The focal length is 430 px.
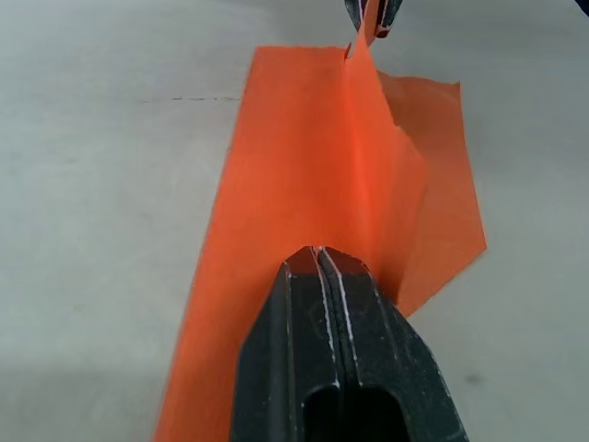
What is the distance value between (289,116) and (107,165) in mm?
54

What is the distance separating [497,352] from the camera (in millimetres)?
91

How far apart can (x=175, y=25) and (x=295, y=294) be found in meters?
0.119

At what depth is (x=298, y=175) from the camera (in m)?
0.117

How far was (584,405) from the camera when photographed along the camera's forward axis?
86 mm

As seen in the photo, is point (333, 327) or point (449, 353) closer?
point (333, 327)

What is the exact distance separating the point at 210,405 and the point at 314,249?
0.040m

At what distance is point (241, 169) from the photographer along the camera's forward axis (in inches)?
4.54

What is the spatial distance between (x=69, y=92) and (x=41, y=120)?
0.013 meters

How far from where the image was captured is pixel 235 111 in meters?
0.129

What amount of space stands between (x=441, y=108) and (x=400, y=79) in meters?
0.018

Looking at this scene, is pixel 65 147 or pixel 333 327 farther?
pixel 65 147

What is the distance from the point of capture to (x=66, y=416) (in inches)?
2.85

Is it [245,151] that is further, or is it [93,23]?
[93,23]

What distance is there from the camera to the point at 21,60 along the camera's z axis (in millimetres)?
130

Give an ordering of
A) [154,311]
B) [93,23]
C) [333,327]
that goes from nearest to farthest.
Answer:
[333,327] < [154,311] < [93,23]

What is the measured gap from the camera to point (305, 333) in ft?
0.214

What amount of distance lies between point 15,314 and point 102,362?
0.068ft

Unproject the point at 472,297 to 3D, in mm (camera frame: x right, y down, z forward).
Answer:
(40, 17, 98)

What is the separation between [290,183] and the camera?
0.376 ft

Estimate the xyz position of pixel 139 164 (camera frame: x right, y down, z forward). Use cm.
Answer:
(-4.0, -1.4, 11.0)

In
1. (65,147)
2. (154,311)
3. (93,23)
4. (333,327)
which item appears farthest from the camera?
(93,23)

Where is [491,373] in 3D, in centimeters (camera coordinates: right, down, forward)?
(4.0, 3.1, 8.8)
